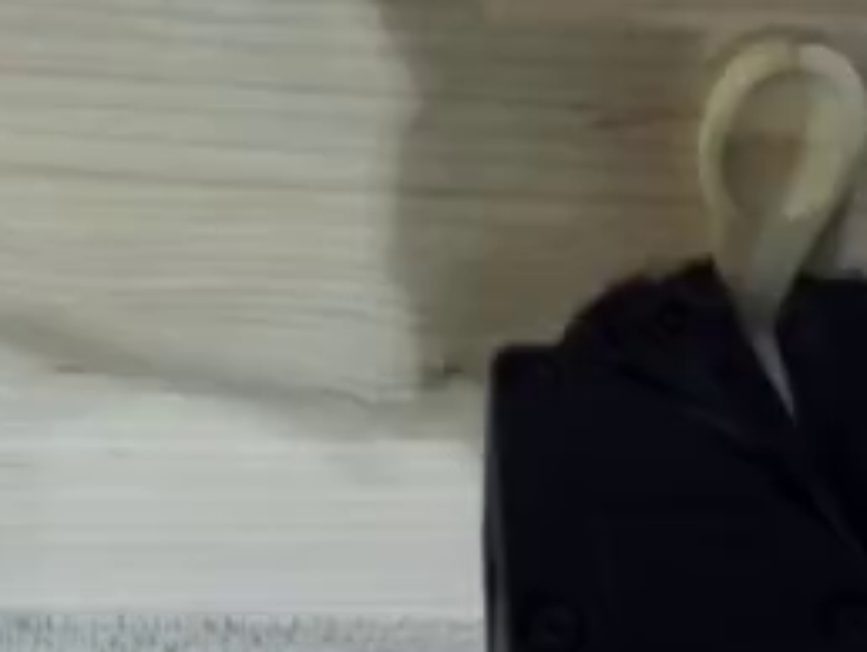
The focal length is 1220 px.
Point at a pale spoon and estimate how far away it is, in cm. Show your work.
Position in the image: (781, 169)
Edges: (698, 169), (836, 224)
Apparent size = √((836 − 698)² + (224 − 169)²) = 149 px
True size ≈ 2.5 cm
Distance from the camera = focal length × true size ÷ apparent size = 1220 × 2.5 ÷ 149 = 20.5 cm
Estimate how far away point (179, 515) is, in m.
0.23
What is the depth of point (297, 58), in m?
0.19
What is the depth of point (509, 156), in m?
0.20
